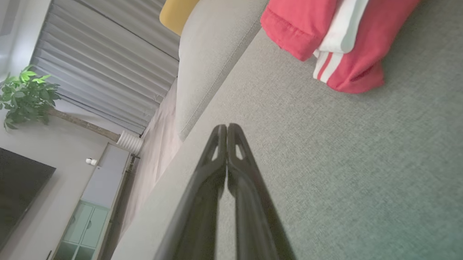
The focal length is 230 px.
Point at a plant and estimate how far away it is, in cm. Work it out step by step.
Pixel: (28, 94)
Edges: (13, 129), (37, 76)
Apparent span = sqrt((37 - 13)**2 + (129 - 76)**2) = 58 px
Physical span ~ 76.5 cm
Distance from the camera = focal length * physical span / apparent span = 230 * 76.5 / 58 = 303.4 cm
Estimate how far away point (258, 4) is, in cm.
63.2
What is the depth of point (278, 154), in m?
0.210
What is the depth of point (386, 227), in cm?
12.4
